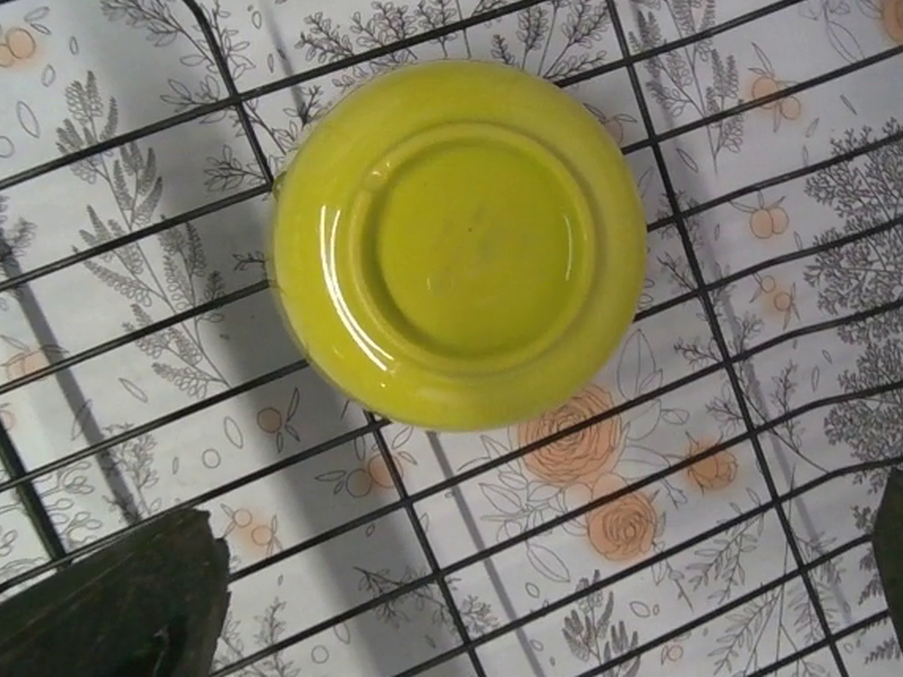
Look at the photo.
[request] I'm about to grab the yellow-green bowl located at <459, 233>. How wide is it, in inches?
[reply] 3.6 in or so.
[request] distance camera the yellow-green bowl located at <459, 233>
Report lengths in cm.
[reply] It's 16.1 cm away.
